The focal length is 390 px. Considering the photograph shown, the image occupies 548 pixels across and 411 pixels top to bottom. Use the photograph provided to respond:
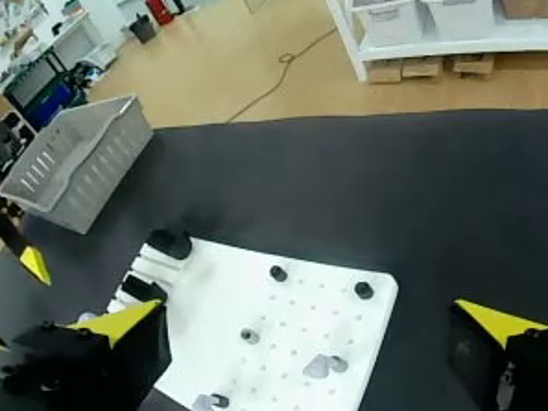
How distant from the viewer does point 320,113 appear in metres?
1.750

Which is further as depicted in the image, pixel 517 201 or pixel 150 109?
pixel 150 109

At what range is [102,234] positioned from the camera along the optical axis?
0.525 m

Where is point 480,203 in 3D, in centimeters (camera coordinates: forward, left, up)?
(28.7, -16.7, -0.1)

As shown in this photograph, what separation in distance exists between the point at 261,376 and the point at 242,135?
323 mm

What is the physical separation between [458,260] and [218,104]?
2115 millimetres

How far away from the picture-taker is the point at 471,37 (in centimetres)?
131.2

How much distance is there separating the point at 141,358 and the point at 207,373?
24.6cm

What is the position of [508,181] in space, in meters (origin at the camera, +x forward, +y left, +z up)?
(0.285, -0.195, 0.017)

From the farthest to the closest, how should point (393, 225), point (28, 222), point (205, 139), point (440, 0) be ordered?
point (440, 0)
point (28, 222)
point (205, 139)
point (393, 225)

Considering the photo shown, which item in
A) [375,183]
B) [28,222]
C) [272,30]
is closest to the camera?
[375,183]

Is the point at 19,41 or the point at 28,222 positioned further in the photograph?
the point at 19,41

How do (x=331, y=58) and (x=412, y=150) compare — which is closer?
(x=412, y=150)

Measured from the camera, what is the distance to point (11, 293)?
0.558m

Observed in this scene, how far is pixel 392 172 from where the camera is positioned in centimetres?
35.4

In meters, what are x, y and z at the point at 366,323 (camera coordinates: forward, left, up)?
(0.273, -0.066, -0.088)

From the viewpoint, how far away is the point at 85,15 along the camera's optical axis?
144.42 inches

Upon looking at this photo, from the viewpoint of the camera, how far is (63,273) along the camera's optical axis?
0.515m

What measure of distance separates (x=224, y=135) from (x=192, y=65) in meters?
2.530

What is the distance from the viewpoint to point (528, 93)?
1238 mm

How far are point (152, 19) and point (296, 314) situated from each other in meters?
4.598

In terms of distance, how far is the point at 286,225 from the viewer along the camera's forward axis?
37.6 cm

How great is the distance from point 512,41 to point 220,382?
154.2 cm
